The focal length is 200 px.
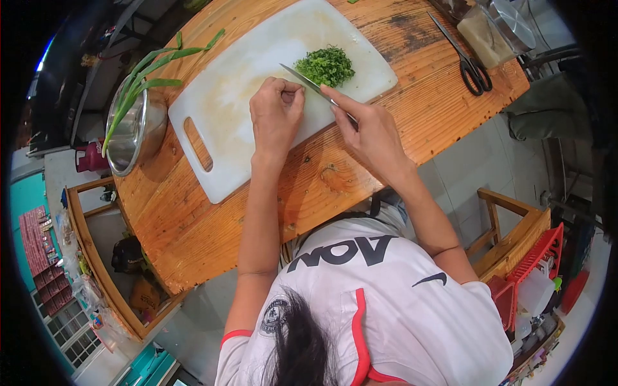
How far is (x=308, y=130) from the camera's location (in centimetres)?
30.0

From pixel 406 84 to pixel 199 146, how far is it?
1.276 feet

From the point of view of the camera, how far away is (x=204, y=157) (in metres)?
0.337

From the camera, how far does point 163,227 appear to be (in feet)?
1.266

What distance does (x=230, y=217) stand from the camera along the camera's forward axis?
35.4 cm

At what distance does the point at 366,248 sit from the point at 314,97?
234 millimetres

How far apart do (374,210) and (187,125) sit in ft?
1.381

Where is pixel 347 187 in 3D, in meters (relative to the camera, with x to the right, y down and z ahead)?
(0.054, -0.011, 0.313)

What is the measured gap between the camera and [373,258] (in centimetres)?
22.1

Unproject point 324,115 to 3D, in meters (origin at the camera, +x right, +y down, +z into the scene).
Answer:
(0.018, -0.123, 0.292)

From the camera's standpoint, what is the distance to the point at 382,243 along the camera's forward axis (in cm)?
23.4

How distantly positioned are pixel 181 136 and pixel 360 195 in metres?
0.363

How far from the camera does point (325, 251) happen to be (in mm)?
259

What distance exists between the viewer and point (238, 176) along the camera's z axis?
1.063ft

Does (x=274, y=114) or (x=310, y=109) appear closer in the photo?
(x=274, y=114)

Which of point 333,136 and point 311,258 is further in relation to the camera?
point 333,136

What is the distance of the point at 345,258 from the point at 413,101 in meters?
0.263

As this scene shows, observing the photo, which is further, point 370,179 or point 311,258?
point 370,179

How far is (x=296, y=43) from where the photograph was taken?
0.262 meters

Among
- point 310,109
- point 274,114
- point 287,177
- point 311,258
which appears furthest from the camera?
point 287,177

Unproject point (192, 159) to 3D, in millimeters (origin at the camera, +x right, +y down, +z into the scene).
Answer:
(-234, -68, 328)

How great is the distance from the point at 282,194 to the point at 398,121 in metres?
0.225

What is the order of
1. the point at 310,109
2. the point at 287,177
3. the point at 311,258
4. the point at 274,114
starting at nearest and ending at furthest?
the point at 274,114 < the point at 311,258 < the point at 310,109 < the point at 287,177
